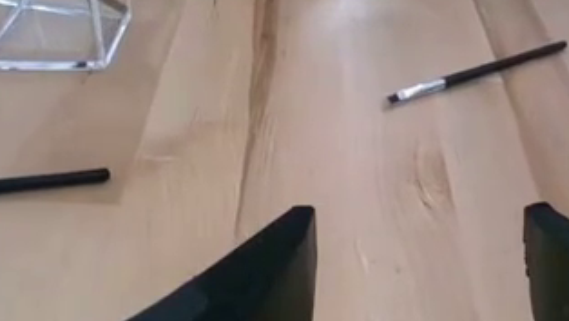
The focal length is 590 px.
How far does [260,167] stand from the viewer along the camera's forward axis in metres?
0.27

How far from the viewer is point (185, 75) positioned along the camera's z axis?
1.010 feet

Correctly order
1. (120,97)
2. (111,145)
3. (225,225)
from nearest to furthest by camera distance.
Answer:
(225,225)
(111,145)
(120,97)

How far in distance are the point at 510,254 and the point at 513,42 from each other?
17.3 cm

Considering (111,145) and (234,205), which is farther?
(111,145)

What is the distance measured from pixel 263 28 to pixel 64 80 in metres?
0.11

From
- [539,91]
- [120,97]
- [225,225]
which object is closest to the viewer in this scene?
[225,225]

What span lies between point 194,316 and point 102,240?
175mm

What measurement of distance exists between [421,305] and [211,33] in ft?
0.64

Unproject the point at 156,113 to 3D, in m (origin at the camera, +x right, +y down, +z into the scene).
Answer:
(-0.059, -0.022, 0.286)

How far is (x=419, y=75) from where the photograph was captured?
0.32 meters

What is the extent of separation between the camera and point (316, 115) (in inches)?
11.47

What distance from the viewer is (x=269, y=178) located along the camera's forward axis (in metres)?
0.26

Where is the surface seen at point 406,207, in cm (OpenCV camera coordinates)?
(5.3, 2.0, 25.2)

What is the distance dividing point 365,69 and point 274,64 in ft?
0.16

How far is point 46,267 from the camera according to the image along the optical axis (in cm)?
22.4

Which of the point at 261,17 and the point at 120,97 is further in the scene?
the point at 261,17

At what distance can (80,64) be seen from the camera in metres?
0.31

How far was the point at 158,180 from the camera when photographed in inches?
10.07

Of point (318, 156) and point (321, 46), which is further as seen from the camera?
point (321, 46)

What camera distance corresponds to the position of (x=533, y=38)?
1.180 feet

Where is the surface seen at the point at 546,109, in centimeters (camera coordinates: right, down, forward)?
(14.4, -2.8, 30.7)

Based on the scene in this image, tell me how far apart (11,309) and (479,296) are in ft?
0.54
